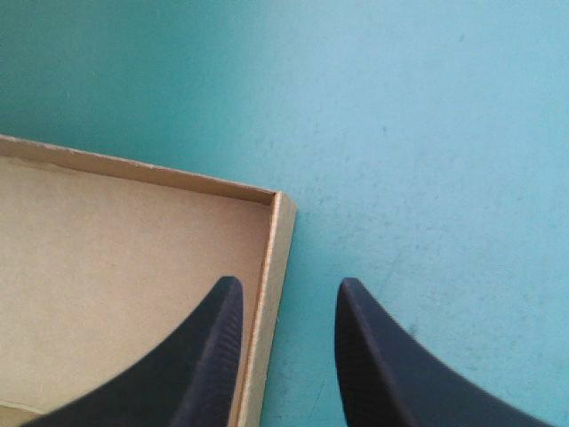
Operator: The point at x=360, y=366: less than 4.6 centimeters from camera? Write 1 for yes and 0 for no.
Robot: 0
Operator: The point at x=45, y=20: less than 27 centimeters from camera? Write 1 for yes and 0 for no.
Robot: 0
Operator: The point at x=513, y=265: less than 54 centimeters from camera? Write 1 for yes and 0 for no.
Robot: 1
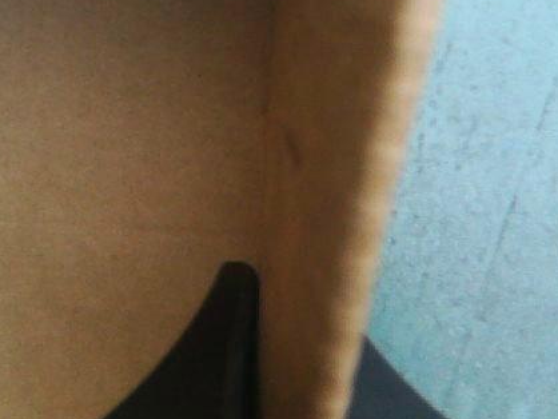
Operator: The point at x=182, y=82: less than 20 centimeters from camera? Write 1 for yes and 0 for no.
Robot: 1
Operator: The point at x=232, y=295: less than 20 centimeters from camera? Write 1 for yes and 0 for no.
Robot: 1
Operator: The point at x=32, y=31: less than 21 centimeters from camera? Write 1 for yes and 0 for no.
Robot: 1
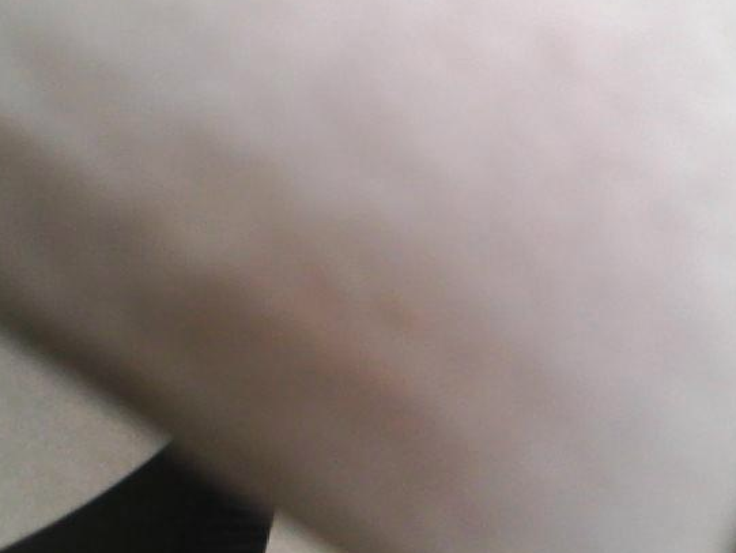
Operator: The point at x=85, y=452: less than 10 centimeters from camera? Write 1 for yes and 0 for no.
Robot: 0
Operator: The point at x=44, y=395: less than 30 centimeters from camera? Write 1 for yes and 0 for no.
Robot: 1
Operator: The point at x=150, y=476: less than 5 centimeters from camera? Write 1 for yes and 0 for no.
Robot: 0
